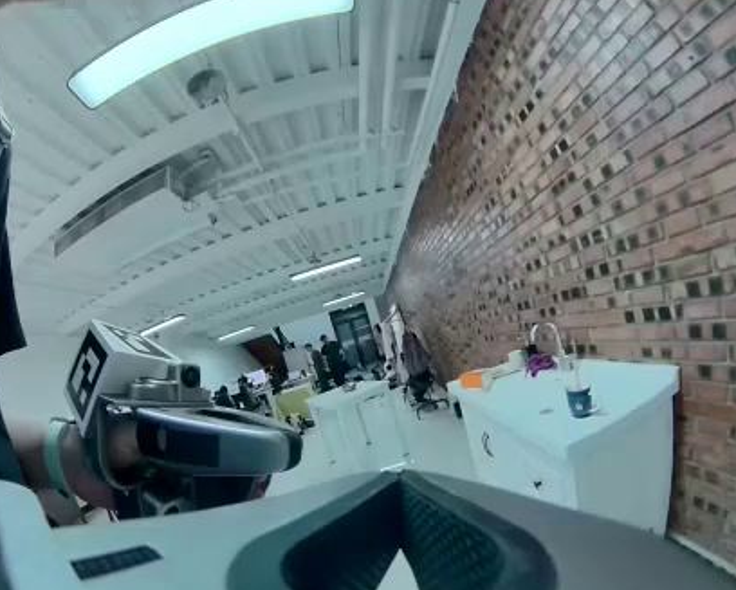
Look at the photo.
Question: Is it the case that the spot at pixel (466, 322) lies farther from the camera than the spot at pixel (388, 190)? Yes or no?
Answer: no

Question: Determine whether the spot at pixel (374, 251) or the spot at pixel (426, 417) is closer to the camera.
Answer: the spot at pixel (426, 417)

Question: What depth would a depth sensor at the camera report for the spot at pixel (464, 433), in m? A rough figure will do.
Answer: around 2.2 m

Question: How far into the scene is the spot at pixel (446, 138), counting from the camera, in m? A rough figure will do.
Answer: around 1.8 m

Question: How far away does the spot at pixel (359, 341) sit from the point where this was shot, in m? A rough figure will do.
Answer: around 4.9 m

